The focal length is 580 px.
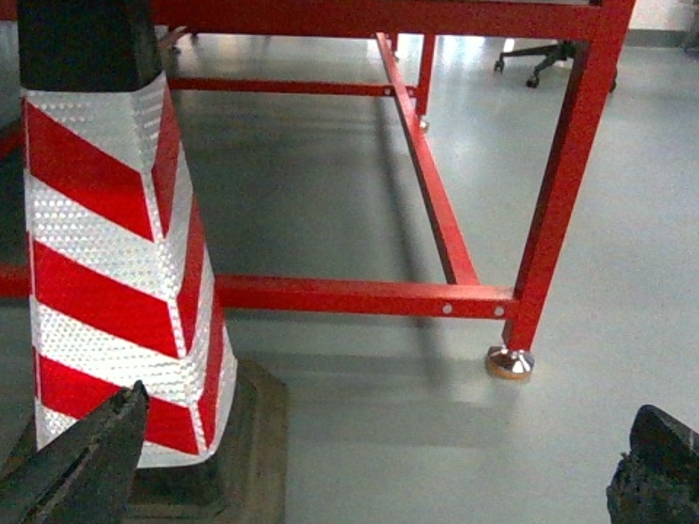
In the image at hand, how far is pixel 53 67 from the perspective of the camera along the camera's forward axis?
466 mm

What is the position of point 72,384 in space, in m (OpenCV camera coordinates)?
(-0.286, 0.127, 0.580)

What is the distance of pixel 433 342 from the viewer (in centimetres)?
102.0

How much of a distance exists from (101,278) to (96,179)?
96mm

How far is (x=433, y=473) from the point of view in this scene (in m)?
0.783

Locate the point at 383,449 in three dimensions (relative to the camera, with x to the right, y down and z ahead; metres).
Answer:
(0.047, 0.262, 0.813)

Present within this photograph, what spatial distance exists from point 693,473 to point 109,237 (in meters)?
0.517

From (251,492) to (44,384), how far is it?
0.275 meters

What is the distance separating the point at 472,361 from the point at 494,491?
25.6 centimetres

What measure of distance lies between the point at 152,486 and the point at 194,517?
0.061 metres

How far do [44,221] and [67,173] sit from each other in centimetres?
5.3

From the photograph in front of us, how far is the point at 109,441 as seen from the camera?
0.277 ft

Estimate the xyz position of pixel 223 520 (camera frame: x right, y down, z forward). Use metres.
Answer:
(-0.146, 0.300, 0.660)

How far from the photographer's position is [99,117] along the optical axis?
482 mm

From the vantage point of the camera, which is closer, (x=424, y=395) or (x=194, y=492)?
(x=194, y=492)

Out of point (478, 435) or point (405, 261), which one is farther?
point (405, 261)

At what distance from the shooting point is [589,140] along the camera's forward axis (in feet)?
2.461

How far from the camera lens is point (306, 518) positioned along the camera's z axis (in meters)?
0.705

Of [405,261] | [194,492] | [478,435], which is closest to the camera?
[194,492]

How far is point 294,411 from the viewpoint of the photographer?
85.9cm

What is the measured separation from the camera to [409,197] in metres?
1.536

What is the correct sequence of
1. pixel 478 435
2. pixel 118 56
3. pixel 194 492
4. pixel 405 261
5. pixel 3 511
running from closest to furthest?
pixel 3 511
pixel 118 56
pixel 194 492
pixel 478 435
pixel 405 261

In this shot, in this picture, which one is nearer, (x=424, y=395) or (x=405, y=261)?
(x=424, y=395)
